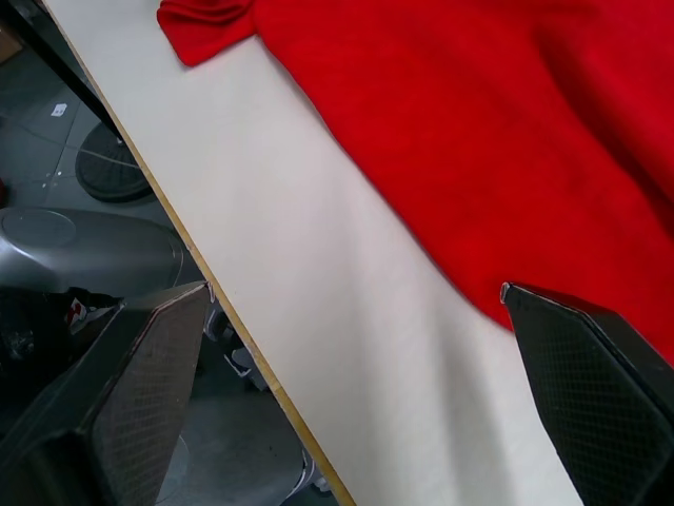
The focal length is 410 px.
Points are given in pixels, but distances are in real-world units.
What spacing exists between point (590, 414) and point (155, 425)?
0.07 m

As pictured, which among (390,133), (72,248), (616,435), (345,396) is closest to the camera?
(616,435)

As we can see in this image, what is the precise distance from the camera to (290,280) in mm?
175

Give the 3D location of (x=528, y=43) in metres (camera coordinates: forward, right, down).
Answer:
(0.200, 0.094, -0.101)

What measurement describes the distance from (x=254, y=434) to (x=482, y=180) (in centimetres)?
23.9

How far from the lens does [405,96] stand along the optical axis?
20.6 centimetres

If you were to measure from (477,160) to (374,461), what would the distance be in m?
0.13

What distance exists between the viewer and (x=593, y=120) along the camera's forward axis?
0.17m

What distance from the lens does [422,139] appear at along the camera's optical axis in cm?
19.4

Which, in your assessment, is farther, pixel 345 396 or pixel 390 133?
pixel 390 133

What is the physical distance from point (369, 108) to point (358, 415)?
14.3 cm

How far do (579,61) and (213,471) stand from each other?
30.4cm

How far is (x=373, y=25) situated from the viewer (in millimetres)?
227

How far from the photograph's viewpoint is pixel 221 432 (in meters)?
0.28

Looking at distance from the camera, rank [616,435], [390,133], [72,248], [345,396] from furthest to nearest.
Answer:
1. [72,248]
2. [390,133]
3. [345,396]
4. [616,435]

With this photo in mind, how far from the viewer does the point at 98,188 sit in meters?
1.02

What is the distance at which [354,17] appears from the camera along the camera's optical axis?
0.760 ft

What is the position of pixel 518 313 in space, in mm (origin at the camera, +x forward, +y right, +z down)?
(98, 43, 15)

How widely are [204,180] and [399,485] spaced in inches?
6.33

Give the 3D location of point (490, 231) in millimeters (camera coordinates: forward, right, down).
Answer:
(167, 62, -8)

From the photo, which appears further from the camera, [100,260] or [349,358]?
[100,260]

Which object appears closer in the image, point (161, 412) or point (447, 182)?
point (161, 412)

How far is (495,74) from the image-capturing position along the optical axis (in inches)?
7.81
